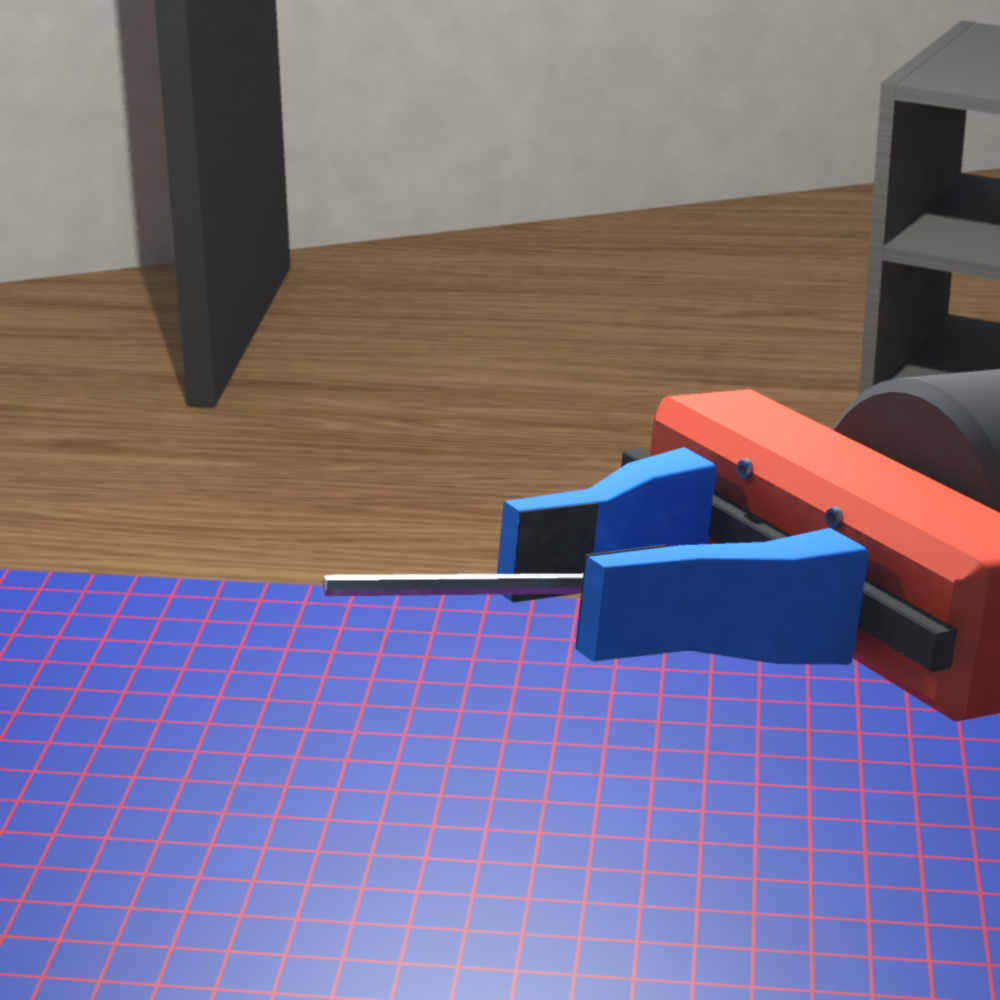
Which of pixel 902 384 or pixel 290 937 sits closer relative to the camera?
pixel 902 384

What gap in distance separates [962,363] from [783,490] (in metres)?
1.486

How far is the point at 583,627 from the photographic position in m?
0.473

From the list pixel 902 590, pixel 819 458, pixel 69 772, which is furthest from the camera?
pixel 69 772

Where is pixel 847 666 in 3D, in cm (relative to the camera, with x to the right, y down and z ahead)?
(14.7, 7.0, 94.1)

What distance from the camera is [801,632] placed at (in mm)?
480

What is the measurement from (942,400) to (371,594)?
0.145m

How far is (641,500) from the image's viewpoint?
1.688 ft

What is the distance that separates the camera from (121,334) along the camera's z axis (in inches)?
122.10

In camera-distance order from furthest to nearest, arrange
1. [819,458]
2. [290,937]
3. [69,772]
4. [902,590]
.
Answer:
[69,772] > [290,937] > [819,458] > [902,590]

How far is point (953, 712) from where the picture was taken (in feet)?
1.556

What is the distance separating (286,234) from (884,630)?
2854 millimetres

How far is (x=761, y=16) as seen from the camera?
3449mm

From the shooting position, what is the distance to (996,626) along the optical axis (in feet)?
1.539

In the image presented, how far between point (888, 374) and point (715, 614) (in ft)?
4.858

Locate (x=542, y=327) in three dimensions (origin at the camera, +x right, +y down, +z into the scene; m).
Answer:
(0.059, -0.241, 3.111)

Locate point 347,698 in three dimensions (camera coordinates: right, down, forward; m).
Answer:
(-0.063, 0.082, 0.922)

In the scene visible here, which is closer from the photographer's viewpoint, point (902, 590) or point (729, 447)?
point (902, 590)

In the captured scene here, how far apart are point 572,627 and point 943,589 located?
1.668 feet

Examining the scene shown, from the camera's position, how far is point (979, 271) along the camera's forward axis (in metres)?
1.801

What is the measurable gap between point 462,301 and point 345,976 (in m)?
2.475

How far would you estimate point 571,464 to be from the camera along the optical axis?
8.952ft
